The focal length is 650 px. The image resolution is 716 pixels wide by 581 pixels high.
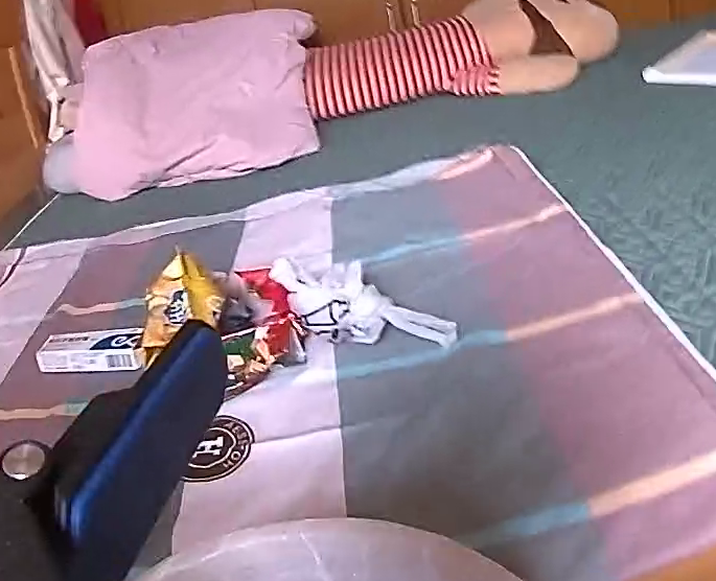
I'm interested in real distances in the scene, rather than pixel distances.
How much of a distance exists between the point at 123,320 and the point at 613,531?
1.961 ft

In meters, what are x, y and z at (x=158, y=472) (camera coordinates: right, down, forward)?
(-0.033, 0.031, 0.100)

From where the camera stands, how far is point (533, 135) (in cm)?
100.3

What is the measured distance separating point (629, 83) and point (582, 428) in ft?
3.03

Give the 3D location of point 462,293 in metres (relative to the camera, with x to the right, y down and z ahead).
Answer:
(0.105, 0.003, 0.647)

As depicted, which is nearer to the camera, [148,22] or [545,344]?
[545,344]

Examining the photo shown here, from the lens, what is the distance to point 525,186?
2.678 ft

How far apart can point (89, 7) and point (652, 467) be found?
1.67 m

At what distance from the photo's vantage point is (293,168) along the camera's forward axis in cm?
111.4

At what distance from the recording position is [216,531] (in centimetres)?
44.7

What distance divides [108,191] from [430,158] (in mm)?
629

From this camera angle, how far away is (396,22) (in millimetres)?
1599

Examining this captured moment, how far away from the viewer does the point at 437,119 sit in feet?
3.92

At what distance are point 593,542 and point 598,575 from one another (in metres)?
0.02

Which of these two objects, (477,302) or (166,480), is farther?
(477,302)

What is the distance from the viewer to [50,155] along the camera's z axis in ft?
4.24

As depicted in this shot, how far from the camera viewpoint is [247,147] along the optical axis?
1141 millimetres

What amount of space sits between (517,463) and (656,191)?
45.8cm

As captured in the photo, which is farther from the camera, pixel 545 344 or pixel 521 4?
pixel 521 4

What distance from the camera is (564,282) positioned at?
614 millimetres

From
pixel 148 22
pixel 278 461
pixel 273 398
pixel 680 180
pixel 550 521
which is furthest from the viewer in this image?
pixel 148 22

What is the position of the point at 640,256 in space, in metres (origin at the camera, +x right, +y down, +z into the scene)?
(0.289, -0.028, 0.622)

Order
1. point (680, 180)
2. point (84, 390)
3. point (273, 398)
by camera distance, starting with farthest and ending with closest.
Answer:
point (680, 180)
point (84, 390)
point (273, 398)
